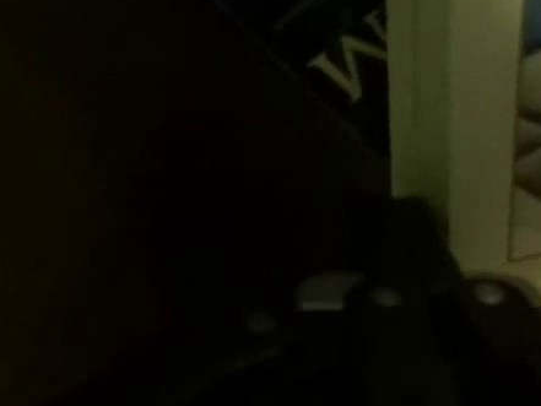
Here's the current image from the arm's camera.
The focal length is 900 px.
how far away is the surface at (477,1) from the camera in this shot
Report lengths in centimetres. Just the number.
13.6

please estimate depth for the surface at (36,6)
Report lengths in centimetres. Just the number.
17.4

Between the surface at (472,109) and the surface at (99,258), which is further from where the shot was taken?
surface at (99,258)

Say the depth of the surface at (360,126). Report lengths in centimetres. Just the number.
17.5

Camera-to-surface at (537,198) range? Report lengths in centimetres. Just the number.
15.9

